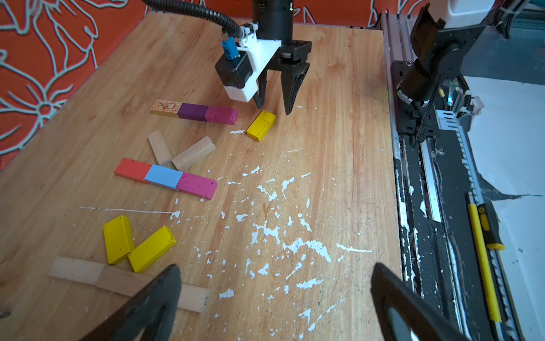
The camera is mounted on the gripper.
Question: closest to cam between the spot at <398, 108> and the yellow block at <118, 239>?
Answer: yellow block at <118, 239>

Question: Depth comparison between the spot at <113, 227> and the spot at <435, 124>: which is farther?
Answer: spot at <435, 124>

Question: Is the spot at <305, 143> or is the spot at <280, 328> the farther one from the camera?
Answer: spot at <305, 143>

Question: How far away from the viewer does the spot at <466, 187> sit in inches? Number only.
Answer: 12.2

